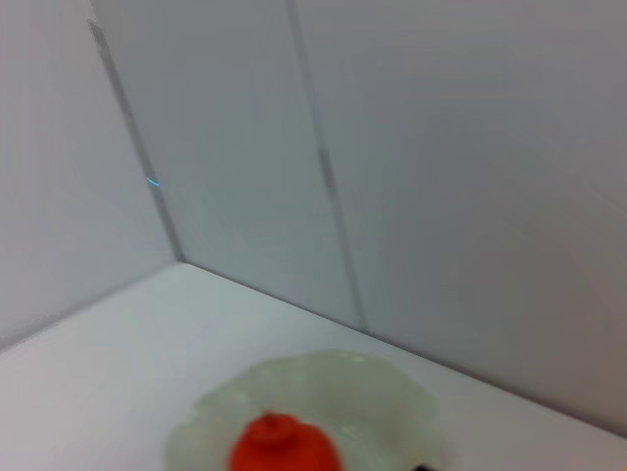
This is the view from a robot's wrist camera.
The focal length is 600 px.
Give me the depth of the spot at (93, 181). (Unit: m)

0.881 m

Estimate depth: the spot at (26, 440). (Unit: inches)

24.3 in

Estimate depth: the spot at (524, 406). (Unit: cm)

50.9 cm

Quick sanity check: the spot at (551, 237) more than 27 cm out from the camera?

yes

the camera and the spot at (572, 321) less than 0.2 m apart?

no

